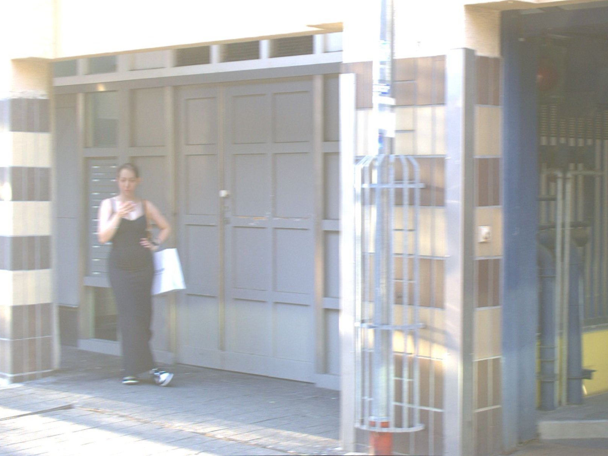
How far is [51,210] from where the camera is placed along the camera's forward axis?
9.39 metres

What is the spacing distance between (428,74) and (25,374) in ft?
13.8

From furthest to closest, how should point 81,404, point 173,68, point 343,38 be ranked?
point 173,68 → point 81,404 → point 343,38

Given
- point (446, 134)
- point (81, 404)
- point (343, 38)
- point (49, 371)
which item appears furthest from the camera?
point (49, 371)

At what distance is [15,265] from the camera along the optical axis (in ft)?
30.4

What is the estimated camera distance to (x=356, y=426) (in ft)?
22.9

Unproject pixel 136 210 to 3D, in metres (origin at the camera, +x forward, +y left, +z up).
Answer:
(9.02, 1.15, 0.12)

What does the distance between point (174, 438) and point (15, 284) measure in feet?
7.51

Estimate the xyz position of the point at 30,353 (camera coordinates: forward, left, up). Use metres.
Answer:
(9.26, 1.94, -0.88)

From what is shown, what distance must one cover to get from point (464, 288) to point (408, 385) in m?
0.59

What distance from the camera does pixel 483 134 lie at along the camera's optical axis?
250 inches

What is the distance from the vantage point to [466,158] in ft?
20.8

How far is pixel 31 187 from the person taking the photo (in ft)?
30.4

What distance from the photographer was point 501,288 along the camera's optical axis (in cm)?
653

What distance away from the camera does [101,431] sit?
7.77m

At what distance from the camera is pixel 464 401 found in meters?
6.45

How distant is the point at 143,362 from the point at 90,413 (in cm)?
80

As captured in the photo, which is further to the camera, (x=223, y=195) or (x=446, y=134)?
(x=223, y=195)

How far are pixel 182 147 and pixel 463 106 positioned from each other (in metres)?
4.09

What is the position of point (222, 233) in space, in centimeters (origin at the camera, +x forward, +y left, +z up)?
(983, 61, -4)

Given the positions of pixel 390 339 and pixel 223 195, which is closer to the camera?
pixel 390 339

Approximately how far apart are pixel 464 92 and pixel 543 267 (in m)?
1.10

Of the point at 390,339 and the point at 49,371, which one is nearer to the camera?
the point at 390,339
